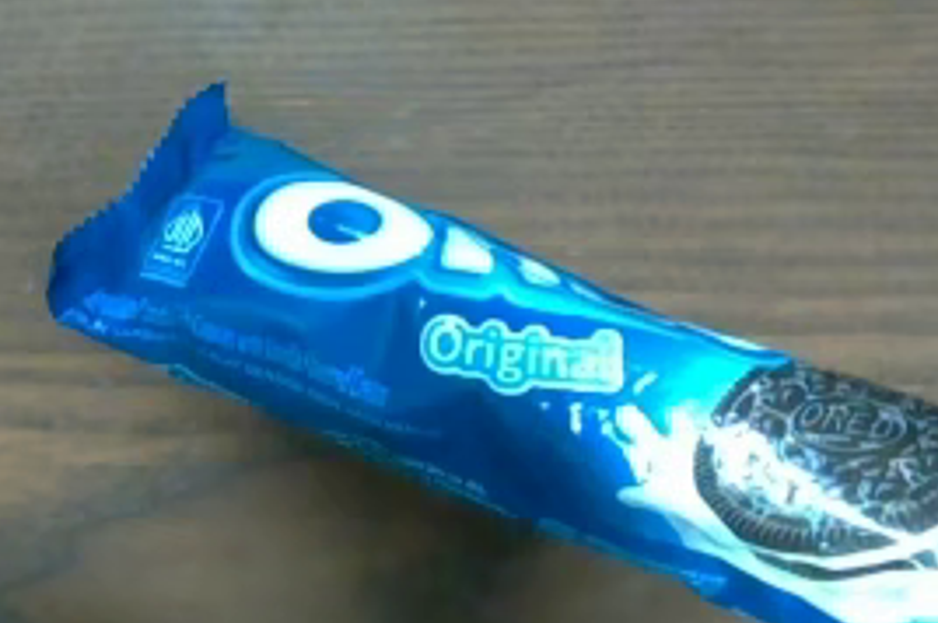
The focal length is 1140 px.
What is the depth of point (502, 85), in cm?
24.7
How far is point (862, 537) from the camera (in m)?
0.17
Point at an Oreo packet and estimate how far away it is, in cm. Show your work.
Location: (904, 530)
Edges: (591, 545), (684, 326)
Size in the image = √((684 − 591)² + (545 − 326)²) = 238 px
Physical size ≈ 3.7 cm
Depth = focal length × physical size / size in the image = 1140 × 3.7 / 238 = 17.7 cm
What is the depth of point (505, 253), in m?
0.18
